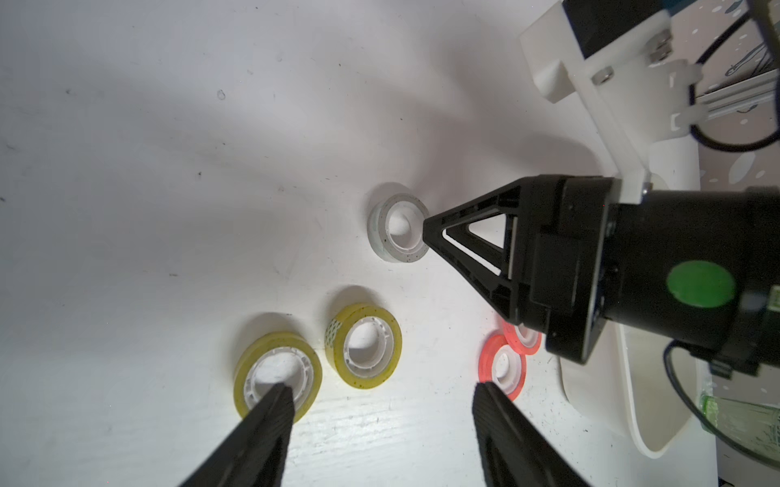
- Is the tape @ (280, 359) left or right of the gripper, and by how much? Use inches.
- left: 2.5 in
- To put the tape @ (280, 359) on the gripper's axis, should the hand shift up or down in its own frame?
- down
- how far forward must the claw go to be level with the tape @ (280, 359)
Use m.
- 0.054 m
